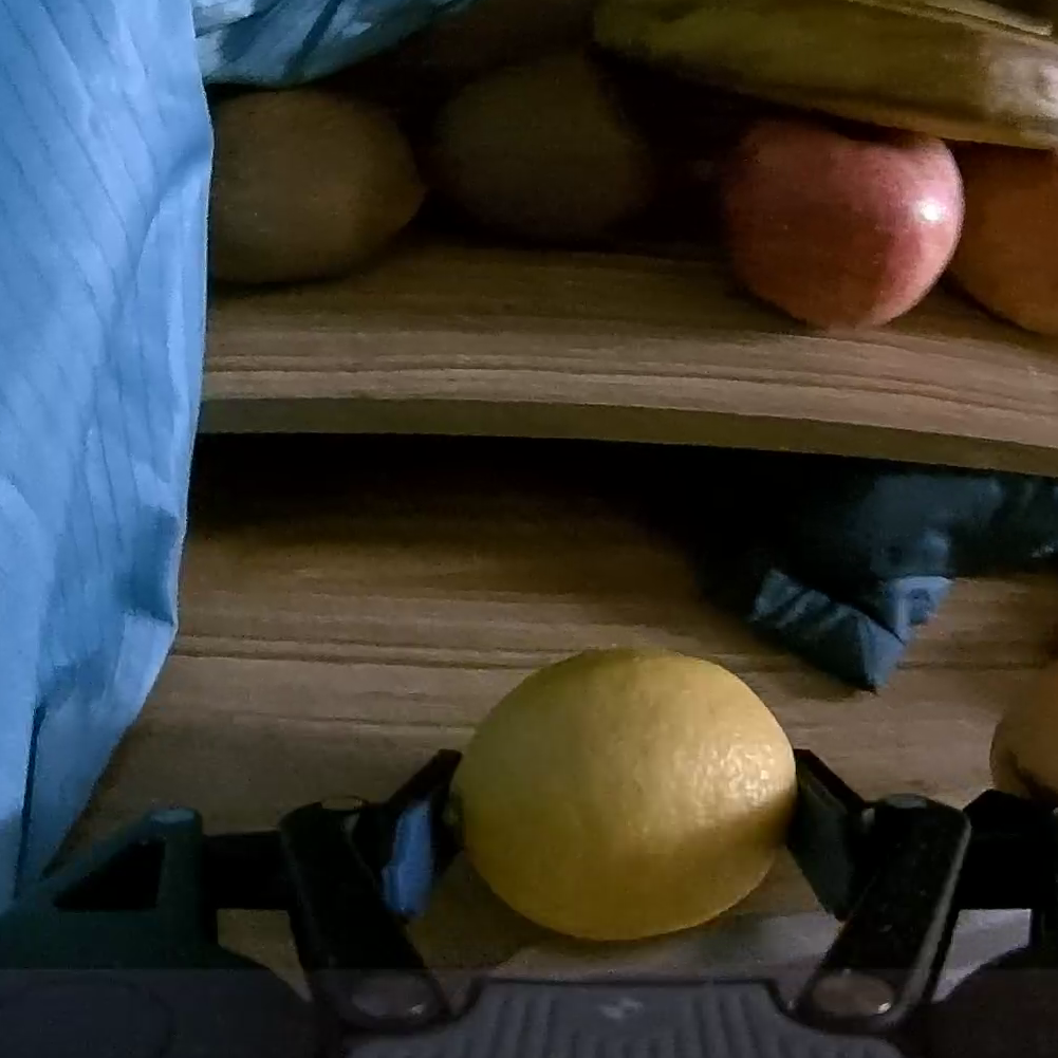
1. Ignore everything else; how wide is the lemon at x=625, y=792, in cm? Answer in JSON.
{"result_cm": 5.6}
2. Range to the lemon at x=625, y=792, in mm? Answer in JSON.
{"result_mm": 115}
